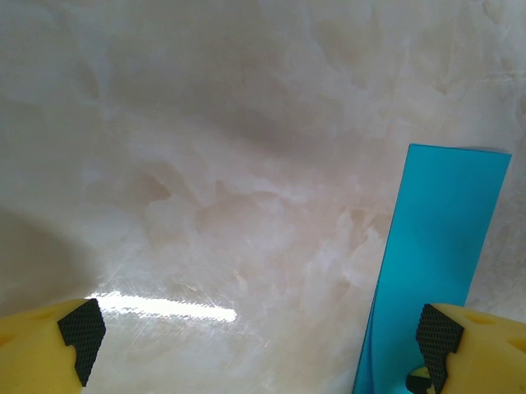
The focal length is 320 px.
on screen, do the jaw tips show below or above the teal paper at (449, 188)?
below

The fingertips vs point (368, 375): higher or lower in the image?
higher

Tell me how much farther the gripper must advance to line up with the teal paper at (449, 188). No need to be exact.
approx. 10 centimetres

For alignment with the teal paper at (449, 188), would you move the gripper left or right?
right

